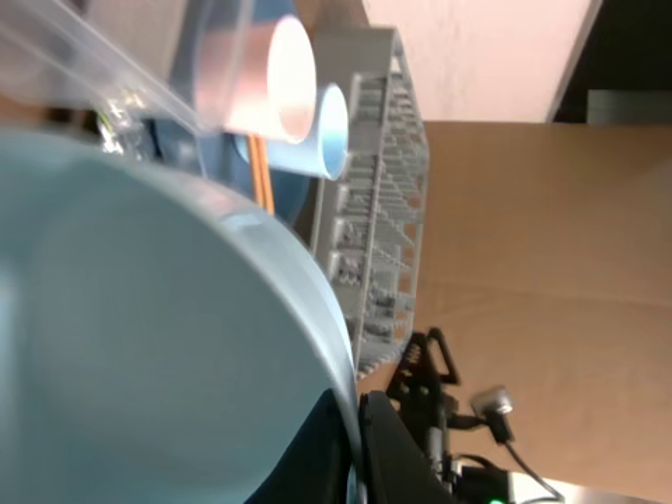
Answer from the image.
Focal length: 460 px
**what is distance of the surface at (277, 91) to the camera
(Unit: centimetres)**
32.8 centimetres.

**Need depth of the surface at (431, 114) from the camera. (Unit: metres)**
1.103 metres.

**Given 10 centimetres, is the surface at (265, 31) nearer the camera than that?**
No.

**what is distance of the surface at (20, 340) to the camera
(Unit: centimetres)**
12.7 centimetres.

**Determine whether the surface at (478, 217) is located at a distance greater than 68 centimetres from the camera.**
Yes.

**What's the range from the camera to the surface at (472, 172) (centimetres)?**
110.6 centimetres.

